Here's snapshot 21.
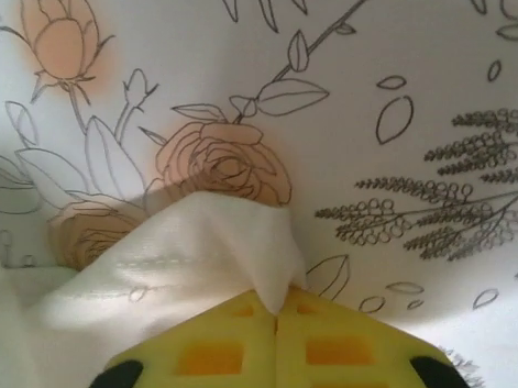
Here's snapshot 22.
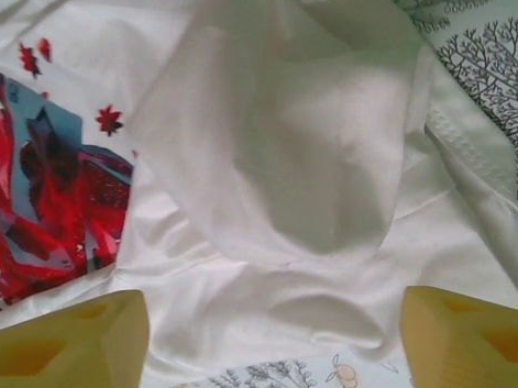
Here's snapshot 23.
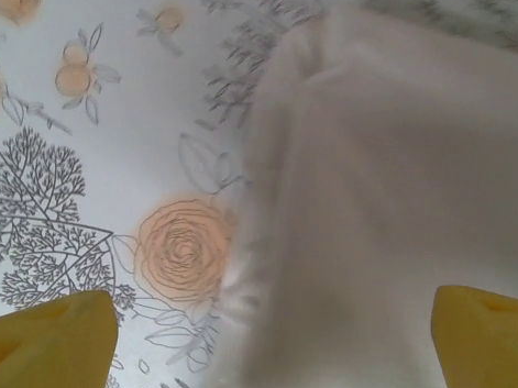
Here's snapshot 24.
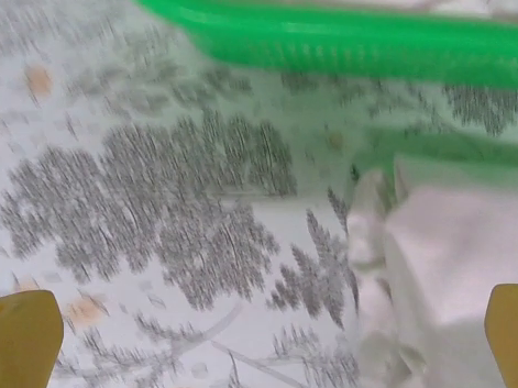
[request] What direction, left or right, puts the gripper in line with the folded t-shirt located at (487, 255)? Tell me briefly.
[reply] Pretty sure it's right.
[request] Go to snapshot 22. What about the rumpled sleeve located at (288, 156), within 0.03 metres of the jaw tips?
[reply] no
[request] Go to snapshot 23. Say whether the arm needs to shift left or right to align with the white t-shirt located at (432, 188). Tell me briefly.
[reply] That's right.
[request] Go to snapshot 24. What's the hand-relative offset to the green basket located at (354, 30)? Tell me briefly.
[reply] I'd say 0.032 metres right, 0.042 metres up and 0.097 metres forward.
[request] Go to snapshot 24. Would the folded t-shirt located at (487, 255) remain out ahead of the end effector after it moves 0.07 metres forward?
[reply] yes
